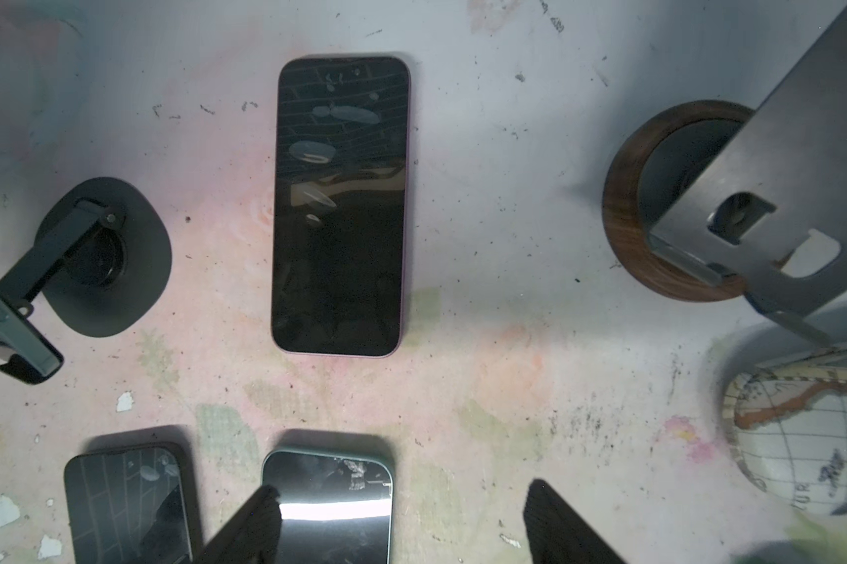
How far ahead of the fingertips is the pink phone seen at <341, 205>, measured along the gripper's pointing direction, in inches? about 4.7 in
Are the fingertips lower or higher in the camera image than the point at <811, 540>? higher
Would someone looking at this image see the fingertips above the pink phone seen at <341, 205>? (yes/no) no
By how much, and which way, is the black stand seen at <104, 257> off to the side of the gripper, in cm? left: 16.3 cm
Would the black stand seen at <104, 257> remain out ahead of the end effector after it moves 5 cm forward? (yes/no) yes
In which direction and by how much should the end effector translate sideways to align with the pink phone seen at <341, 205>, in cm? left: 2.7 cm
